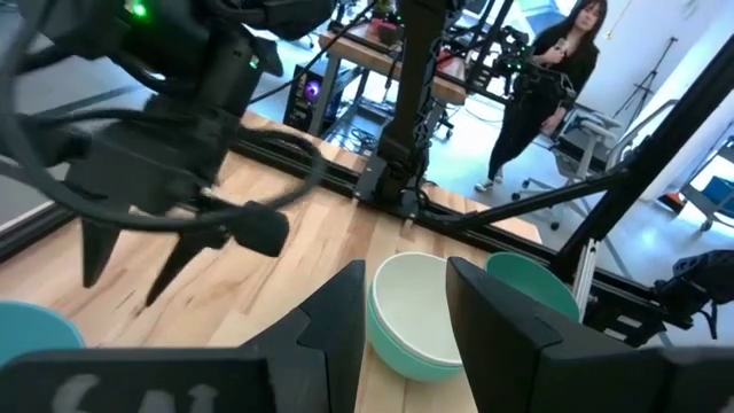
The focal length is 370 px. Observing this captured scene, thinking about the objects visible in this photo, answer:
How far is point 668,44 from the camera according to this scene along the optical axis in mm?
4015

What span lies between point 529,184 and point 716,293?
2861 mm

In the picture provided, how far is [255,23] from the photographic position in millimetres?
233

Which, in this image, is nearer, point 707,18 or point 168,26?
point 168,26

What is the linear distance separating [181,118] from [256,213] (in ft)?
0.256

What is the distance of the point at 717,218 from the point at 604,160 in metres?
2.413

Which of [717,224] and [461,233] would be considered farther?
[717,224]

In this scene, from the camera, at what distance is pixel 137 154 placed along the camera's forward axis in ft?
0.667

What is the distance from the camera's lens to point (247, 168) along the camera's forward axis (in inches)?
26.48

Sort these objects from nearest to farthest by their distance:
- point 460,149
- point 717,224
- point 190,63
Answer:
point 190,63 < point 460,149 < point 717,224

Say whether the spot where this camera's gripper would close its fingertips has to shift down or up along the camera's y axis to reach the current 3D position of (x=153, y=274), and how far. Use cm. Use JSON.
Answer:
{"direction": "down", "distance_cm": 5.6}

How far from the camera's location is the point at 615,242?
324.0cm

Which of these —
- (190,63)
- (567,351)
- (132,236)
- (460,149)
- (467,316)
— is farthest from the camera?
(460,149)

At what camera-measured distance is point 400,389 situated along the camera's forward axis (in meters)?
0.419

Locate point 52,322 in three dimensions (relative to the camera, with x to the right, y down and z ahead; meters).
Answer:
(-0.248, 0.088, 0.286)

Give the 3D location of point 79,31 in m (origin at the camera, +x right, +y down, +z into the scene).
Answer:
(-0.145, -0.089, 0.183)

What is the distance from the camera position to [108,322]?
14.58 inches

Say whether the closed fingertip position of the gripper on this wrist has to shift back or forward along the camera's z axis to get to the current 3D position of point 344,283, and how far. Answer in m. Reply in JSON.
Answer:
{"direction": "back", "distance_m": 0.024}

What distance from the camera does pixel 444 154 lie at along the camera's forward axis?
3352 millimetres

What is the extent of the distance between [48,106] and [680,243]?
532.3cm

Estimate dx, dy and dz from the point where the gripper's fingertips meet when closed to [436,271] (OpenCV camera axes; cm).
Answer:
(7.3, 5.8, 36.0)

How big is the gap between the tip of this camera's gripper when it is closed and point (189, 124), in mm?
199

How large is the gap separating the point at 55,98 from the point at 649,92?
18.231 ft

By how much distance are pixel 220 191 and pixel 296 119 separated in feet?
6.426

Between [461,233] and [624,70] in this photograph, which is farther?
[624,70]

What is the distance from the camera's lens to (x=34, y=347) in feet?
0.945

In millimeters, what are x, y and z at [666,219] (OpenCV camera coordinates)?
(3382, 107, 4196)
